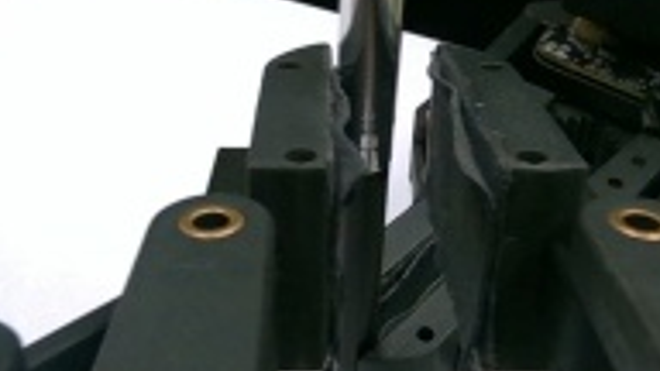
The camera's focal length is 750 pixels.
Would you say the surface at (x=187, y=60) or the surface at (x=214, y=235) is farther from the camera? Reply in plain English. It's the surface at (x=187, y=60).
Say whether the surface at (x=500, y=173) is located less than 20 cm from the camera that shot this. Yes
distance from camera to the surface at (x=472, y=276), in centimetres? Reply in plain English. Looks like 9.1 cm.
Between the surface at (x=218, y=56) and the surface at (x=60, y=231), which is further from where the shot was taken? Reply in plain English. It would be the surface at (x=218, y=56).
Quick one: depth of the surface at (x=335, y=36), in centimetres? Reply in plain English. Roughly 53.0 cm from the viewpoint.
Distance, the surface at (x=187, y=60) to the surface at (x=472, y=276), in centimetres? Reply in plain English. Roughly 39.0 cm.
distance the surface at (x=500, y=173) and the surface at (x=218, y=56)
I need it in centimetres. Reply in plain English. 40.3 cm or so.
